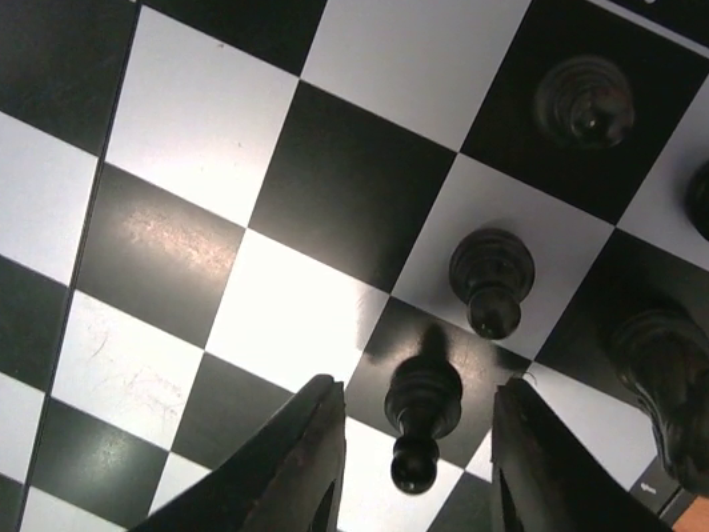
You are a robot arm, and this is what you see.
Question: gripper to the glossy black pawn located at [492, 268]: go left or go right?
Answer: Right.

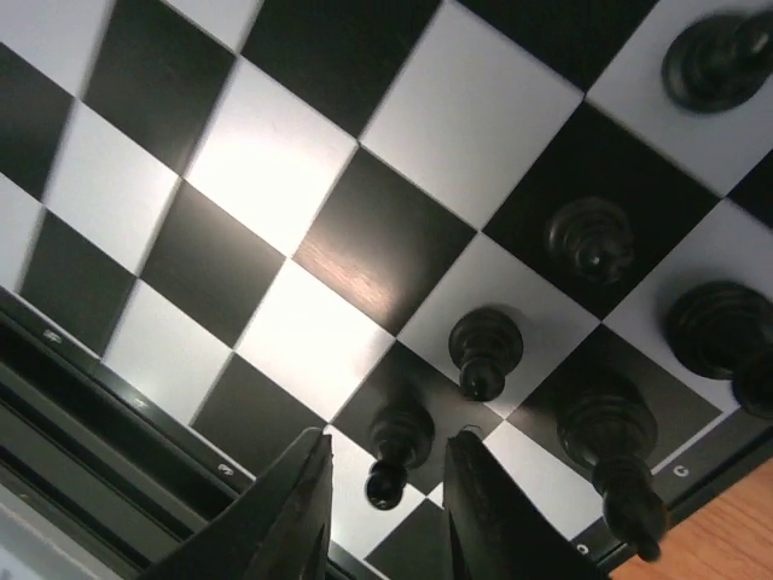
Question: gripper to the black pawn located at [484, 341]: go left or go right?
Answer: Right.

